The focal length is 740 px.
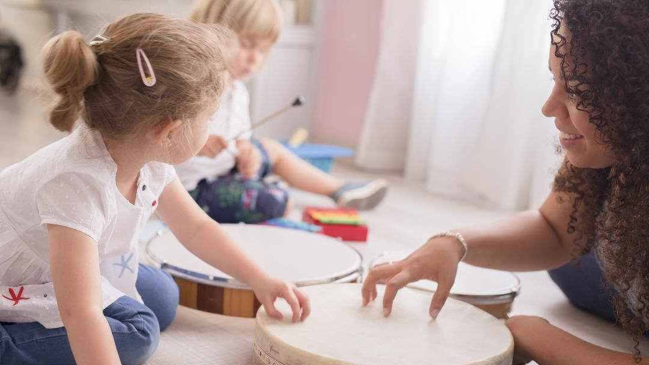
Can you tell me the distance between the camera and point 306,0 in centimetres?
305

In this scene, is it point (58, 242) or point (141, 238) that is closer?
point (58, 242)

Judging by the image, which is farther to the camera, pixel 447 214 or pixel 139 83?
pixel 447 214

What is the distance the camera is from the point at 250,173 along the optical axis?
6.17 ft

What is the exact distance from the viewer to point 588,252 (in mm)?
1170

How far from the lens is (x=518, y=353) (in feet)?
3.43

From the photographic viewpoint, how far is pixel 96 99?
905mm

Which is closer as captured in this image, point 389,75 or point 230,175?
point 230,175

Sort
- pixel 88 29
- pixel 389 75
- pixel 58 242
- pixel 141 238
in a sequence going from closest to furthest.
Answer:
pixel 58 242 < pixel 141 238 < pixel 389 75 < pixel 88 29

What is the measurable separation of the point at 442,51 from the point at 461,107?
0.67 feet

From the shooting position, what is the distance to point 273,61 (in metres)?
2.92

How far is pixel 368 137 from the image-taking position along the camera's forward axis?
2727 millimetres

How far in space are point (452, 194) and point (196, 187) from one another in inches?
38.3

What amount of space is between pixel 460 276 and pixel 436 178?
1.27 meters

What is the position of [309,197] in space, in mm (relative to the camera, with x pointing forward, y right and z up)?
(2234, -44, -46)

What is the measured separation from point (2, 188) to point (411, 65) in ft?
6.31

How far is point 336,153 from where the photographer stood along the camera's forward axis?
7.72ft

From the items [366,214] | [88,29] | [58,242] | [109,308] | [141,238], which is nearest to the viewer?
[58,242]

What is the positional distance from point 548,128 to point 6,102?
9.25 feet

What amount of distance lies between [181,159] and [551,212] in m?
0.59

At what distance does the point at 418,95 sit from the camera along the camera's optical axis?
2.56 meters

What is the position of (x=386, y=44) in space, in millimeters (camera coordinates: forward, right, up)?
(2678, 222, 497)

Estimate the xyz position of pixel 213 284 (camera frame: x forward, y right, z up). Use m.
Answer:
(1.18, -0.18, -0.16)
